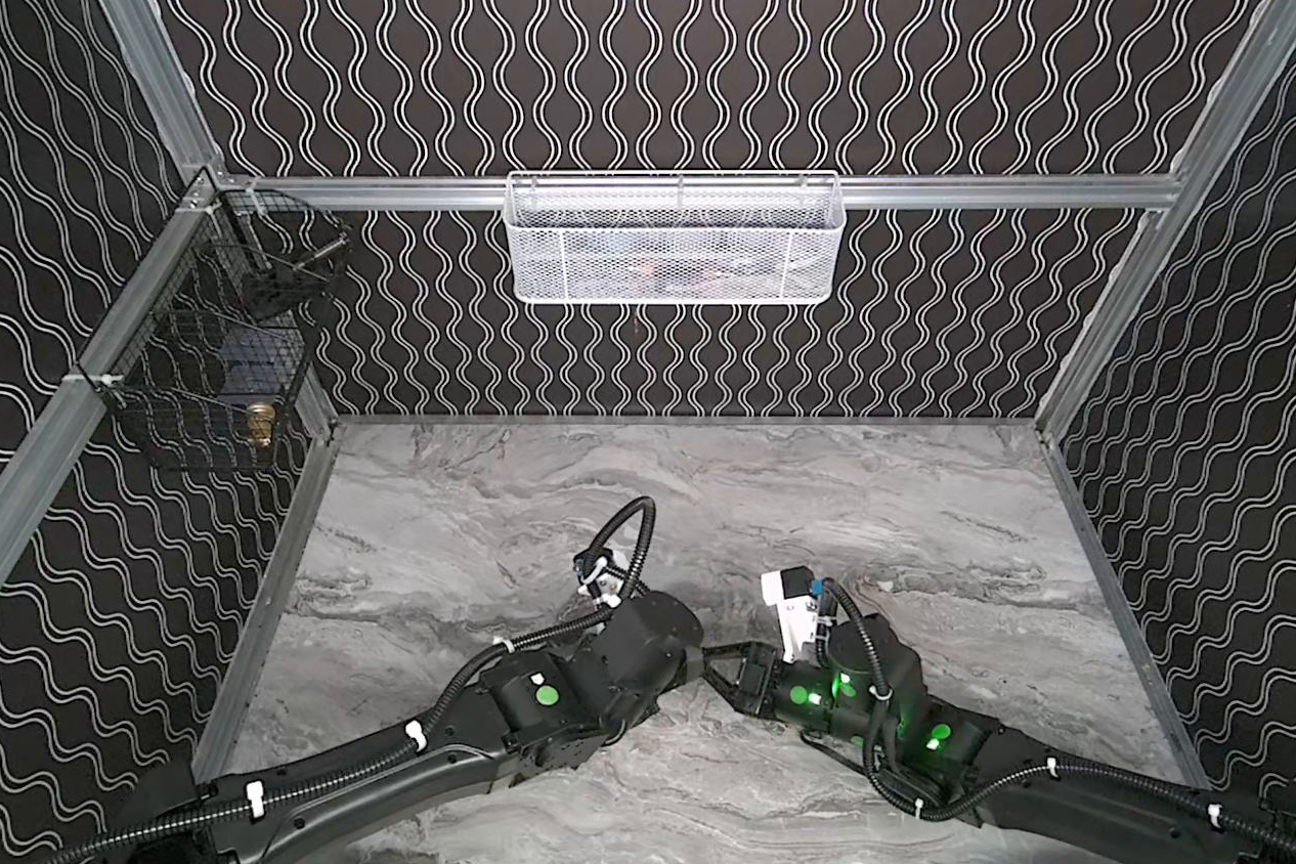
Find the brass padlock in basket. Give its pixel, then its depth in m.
(260, 415), 0.821 m
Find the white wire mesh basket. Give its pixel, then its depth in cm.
(738, 246), 96.2 cm
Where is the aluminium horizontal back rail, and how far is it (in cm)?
(232, 192), 92.7 cm
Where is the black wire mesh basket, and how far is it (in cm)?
(210, 372), 94.8 cm
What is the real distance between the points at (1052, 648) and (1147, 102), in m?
0.657
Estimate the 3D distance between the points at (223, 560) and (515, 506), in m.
0.383
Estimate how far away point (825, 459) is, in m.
1.181
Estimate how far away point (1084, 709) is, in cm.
92.2
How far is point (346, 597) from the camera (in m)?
1.026
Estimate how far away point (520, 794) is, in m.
0.864
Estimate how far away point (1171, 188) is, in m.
0.934
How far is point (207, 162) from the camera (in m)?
0.901
